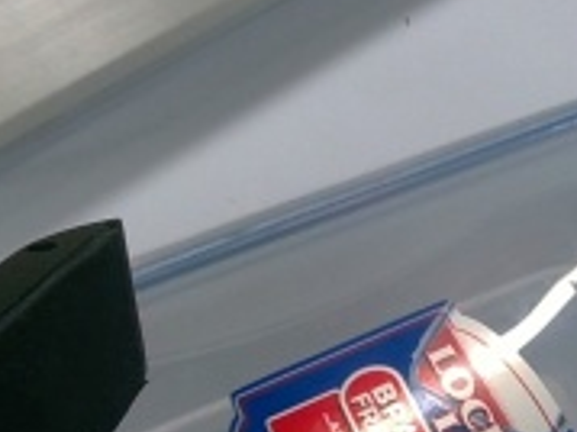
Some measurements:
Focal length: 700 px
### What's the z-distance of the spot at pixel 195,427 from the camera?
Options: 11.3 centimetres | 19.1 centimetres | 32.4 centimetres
19.1 centimetres

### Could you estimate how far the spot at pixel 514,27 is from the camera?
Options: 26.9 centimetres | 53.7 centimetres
26.9 centimetres

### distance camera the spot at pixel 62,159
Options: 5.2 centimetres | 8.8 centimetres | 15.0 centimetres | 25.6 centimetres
25.6 centimetres

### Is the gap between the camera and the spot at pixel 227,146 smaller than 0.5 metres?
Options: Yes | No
Yes

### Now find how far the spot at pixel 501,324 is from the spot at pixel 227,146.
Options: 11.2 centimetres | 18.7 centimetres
11.2 centimetres

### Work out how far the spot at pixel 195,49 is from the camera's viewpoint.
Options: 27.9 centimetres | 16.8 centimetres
27.9 centimetres

